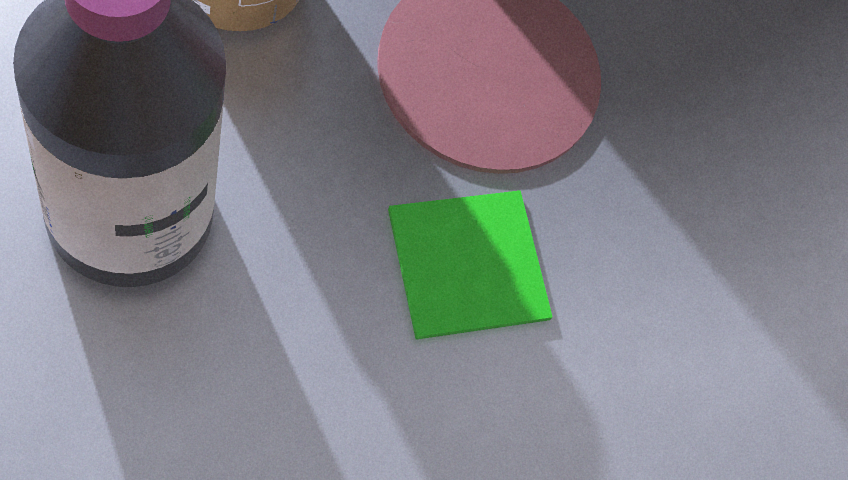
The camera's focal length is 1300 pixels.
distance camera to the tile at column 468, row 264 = 20.8 inches
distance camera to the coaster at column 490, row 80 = 22.2 inches
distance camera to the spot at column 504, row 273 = 20.8 inches
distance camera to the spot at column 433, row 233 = 20.9 inches
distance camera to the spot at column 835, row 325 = 21.8 inches
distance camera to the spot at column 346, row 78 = 21.8 inches
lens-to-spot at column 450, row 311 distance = 20.4 inches
